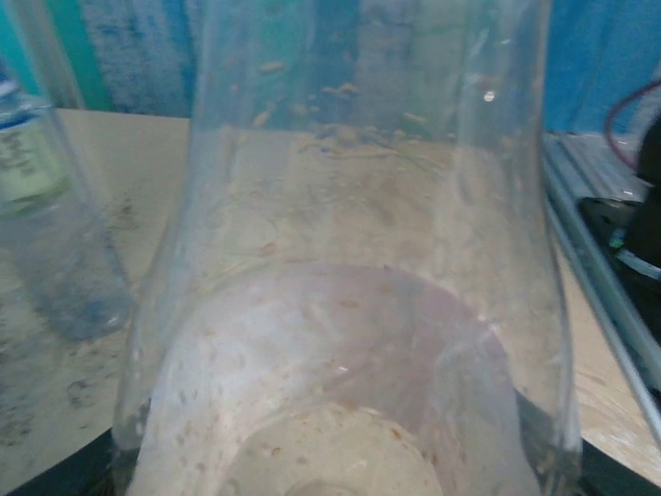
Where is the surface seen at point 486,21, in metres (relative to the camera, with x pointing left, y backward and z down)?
(-0.197, -0.506, -0.285)

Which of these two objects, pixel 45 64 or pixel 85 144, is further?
pixel 45 64

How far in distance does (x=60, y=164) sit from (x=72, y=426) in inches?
5.95

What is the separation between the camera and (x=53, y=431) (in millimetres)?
233

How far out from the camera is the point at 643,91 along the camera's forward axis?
0.544 m

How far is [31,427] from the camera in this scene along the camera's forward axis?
23.5 cm

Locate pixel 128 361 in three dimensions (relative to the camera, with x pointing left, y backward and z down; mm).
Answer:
(134, -269, 75)

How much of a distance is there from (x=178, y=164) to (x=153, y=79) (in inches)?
9.61

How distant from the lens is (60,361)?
27.1 cm

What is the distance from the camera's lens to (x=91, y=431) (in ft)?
0.769

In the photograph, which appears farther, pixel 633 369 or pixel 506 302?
pixel 506 302

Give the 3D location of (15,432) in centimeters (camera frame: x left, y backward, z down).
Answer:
(18.2, -23.3, 10.6)

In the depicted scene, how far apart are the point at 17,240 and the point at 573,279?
404 millimetres

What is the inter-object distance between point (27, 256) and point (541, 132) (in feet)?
2.012

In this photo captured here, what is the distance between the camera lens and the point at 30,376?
0.855 ft

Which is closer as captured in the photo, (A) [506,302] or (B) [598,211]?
(A) [506,302]

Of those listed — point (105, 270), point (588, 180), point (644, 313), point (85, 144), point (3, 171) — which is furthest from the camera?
point (85, 144)

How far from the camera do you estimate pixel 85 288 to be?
0.853ft

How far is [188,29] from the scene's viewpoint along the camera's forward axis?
584 mm

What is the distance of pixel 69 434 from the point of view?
23.3 centimetres

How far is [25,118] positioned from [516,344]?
33.3cm

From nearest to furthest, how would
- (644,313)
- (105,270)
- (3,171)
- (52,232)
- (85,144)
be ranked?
1. (3,171)
2. (52,232)
3. (105,270)
4. (644,313)
5. (85,144)
